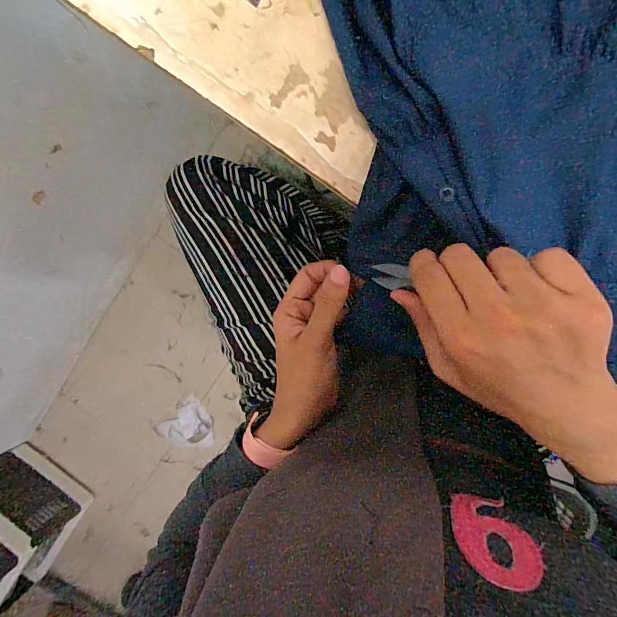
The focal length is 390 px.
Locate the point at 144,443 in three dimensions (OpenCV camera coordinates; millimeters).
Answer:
(-584, 482, 1393)

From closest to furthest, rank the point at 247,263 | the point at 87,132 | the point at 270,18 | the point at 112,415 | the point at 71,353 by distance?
the point at 270,18
the point at 247,263
the point at 87,132
the point at 71,353
the point at 112,415

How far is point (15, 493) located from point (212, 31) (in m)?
1.290

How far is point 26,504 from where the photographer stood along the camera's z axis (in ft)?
3.599

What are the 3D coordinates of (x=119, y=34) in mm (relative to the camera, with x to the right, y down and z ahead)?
(-160, -232, 331)

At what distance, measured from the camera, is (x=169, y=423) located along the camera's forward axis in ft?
3.825

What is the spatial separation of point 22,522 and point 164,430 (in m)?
0.431

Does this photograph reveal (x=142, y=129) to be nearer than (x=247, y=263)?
No

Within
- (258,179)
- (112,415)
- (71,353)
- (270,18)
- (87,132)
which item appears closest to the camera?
(270,18)

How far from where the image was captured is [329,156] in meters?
0.320

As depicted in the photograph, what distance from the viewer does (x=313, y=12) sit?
0.313 metres

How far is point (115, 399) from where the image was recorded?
1249 millimetres

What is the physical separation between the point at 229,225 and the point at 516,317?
41.0cm

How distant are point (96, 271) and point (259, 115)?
35.42 inches

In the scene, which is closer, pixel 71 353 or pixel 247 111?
pixel 247 111

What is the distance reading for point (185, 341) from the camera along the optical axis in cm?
115.4

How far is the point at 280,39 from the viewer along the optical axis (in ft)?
1.039

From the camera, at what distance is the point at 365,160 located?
31.6 cm

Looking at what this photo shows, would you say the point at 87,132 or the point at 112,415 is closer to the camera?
the point at 87,132

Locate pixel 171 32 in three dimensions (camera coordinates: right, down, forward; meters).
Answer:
(-0.114, -0.231, 0.326)

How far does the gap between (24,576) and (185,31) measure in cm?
162.1

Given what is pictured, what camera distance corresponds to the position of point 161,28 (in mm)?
327

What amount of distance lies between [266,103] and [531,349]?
0.272 metres
